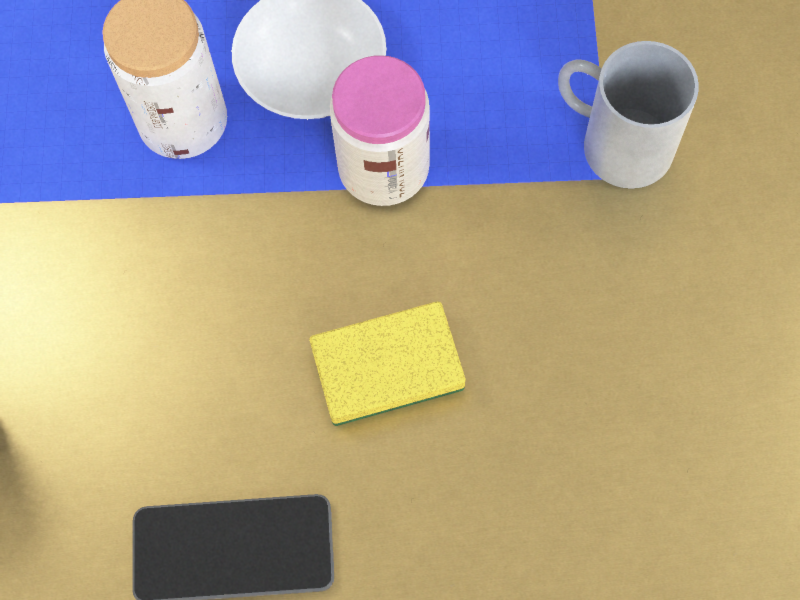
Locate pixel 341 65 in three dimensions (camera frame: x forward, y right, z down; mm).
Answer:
(1189, -53, -213)

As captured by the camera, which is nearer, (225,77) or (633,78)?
(633,78)

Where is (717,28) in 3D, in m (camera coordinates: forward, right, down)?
(1.201, 0.291, -0.249)

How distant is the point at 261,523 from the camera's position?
1.042 metres

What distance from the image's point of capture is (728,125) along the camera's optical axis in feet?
3.827

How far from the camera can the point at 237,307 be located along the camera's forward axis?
1116 millimetres

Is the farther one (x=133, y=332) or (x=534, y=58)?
(x=534, y=58)

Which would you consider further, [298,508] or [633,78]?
[633,78]

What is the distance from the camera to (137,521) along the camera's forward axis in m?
1.045

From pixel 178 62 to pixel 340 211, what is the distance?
0.201m

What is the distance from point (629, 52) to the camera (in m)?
1.075

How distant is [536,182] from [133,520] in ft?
1.465

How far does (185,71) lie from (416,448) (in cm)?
35.5

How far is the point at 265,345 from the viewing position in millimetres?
1103

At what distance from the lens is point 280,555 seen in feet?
3.389

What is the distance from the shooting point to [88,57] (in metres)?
1.202

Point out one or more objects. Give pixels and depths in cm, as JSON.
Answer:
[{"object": "jar", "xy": [165, 75], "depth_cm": 103.6}, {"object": "bowl", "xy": [302, 51], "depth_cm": 119.5}]

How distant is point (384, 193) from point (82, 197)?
0.882 ft
